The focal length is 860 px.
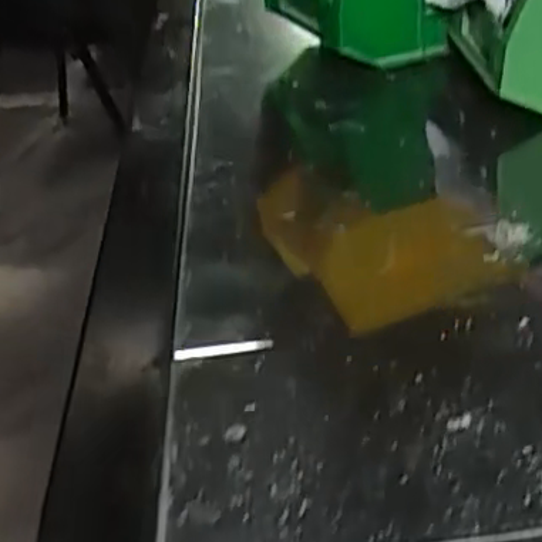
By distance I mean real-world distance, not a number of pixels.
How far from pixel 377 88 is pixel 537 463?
1.026ft

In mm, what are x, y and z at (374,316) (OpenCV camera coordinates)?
(73, 32, 594)

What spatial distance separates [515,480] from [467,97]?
0.995ft

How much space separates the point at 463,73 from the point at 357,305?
181 millimetres

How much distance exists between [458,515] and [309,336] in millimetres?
459

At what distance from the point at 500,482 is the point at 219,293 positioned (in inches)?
18.00

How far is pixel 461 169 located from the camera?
492 mm

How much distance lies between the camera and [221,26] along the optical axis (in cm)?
60.9

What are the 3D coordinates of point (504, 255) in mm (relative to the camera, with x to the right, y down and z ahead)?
(89, -6, 321)

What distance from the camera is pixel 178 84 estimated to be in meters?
0.50

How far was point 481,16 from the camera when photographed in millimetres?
454

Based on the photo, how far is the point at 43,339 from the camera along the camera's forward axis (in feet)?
4.99

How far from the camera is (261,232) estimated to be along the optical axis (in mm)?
606

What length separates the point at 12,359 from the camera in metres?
1.48

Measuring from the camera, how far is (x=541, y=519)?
21.7 centimetres

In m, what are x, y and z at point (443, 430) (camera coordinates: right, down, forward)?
(0.050, 0.047, 0.246)

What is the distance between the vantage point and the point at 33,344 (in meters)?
1.50
